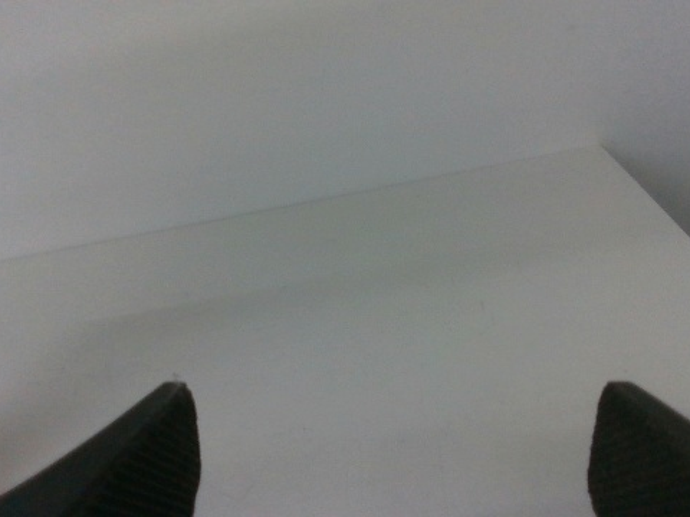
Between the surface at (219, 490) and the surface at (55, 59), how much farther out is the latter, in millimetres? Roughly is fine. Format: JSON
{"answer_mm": 246}
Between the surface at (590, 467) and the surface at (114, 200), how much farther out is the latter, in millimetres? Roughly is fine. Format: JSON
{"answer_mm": 525}
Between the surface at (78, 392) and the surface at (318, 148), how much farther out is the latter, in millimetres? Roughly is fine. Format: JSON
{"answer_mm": 183}
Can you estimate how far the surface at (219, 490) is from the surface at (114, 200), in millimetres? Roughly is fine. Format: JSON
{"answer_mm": 393}
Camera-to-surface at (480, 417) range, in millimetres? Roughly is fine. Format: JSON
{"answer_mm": 340}
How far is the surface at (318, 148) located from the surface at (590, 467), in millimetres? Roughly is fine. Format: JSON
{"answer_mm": 527}
